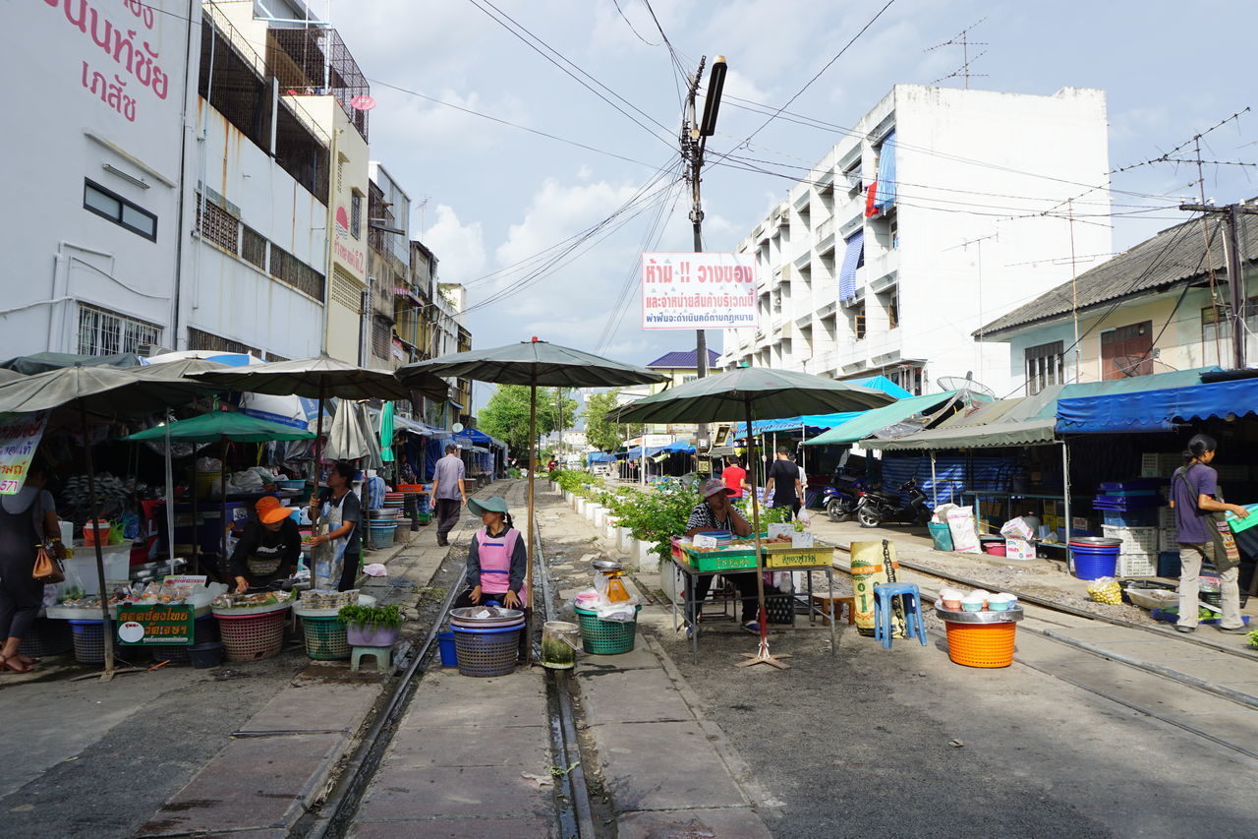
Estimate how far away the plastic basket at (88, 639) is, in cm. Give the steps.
Edge pixels: (86, 620), (86, 664)
True size ~ 36.3 cm
Apparent size = 664 - 620 = 44 px
Focal length ~ 770 px
Distance = focal length * true size / apparent size = 770 * 36.3 / 44 = 635.2 cm
